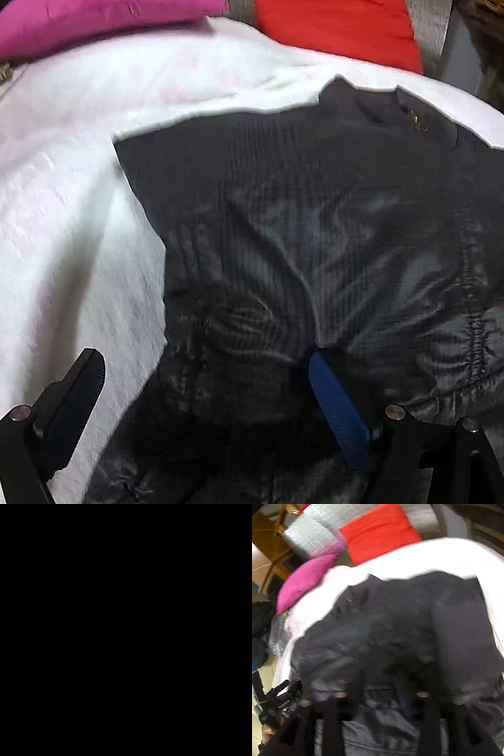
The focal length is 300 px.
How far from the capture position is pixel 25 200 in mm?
206

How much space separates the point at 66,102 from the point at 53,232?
0.257 metres

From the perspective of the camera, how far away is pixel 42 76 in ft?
0.964

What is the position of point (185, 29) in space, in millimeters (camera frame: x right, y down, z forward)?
(-78, -315, 323)

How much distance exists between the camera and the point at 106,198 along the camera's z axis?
200 millimetres

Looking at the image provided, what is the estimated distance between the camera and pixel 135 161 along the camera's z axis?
16.1cm

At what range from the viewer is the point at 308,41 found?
1.571ft

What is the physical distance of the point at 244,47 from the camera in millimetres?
337

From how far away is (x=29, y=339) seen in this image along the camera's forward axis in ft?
0.387

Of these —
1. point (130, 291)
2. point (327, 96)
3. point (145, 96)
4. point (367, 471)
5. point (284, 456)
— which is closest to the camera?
point (367, 471)

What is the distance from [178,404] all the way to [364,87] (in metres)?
0.422

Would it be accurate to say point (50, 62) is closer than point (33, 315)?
No

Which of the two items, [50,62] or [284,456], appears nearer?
[284,456]

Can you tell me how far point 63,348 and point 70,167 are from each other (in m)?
0.182

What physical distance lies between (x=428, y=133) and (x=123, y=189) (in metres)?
0.274

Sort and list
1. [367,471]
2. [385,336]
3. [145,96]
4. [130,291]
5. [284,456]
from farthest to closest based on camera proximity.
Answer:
[145,96] > [130,291] > [385,336] > [284,456] > [367,471]

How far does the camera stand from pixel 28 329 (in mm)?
122

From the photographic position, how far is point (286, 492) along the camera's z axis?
3.40 inches

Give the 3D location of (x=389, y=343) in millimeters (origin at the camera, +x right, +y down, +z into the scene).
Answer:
(61, 38, 115)

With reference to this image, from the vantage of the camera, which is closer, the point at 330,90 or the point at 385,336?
the point at 385,336

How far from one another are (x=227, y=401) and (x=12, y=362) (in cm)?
12.9

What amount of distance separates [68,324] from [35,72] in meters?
0.408

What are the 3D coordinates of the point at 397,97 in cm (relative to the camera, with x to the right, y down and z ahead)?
(18.1, -18.5, 29.3)
